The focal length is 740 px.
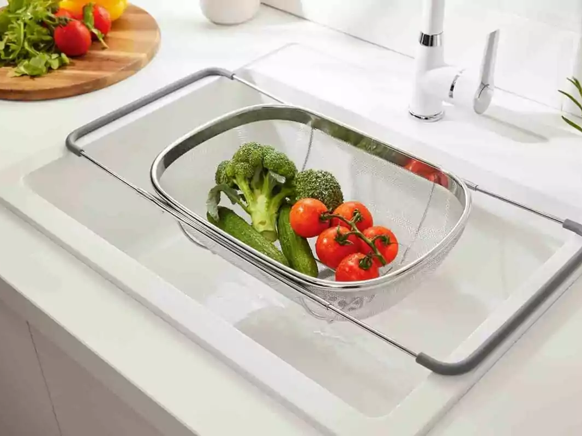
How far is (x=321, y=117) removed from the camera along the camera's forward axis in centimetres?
102

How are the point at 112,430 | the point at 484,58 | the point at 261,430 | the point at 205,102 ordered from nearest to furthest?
the point at 261,430, the point at 112,430, the point at 484,58, the point at 205,102

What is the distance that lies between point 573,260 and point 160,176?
0.50m

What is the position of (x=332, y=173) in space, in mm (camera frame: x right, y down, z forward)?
(60, -64, 1062)

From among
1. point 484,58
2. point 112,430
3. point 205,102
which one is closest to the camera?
point 112,430

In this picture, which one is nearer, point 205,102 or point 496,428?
point 496,428

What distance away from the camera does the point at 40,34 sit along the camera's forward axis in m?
1.17

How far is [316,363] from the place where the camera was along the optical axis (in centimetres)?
87

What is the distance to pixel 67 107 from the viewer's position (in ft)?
3.57

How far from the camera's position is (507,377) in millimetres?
669

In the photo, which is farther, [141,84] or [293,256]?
[141,84]

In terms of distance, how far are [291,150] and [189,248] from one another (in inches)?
8.3

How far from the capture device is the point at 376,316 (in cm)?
92

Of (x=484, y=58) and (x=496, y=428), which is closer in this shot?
(x=496, y=428)

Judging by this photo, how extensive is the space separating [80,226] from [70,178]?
17 centimetres

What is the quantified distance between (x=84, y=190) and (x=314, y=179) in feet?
1.07

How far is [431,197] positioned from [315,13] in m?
0.51

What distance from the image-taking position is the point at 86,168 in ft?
3.28

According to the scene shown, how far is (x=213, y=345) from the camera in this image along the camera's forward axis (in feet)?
2.26

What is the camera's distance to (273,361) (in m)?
0.68

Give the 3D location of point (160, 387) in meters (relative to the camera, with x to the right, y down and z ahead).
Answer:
(-0.12, 0.15, 0.66)

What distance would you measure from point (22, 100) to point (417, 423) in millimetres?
784

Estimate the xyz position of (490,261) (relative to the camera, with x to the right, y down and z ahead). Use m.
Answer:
(0.25, 0.06, 0.93)
